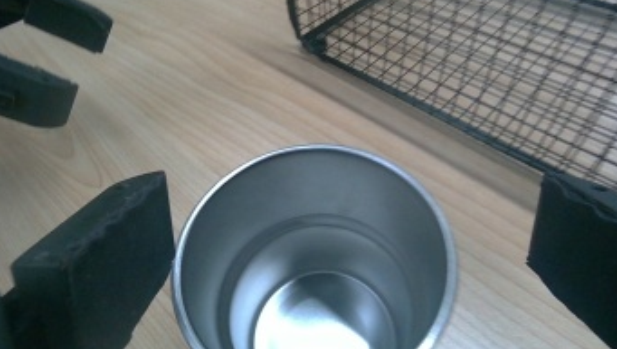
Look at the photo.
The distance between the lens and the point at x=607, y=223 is 6.8cm.
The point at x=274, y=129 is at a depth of 26.2cm.
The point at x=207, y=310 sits 13.3cm from the camera.
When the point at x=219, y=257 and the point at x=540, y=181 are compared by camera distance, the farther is the point at x=540, y=181.
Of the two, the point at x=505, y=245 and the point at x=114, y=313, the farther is the point at x=505, y=245.
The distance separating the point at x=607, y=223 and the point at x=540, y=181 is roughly 17.1cm.
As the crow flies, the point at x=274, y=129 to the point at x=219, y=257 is 13.5cm.
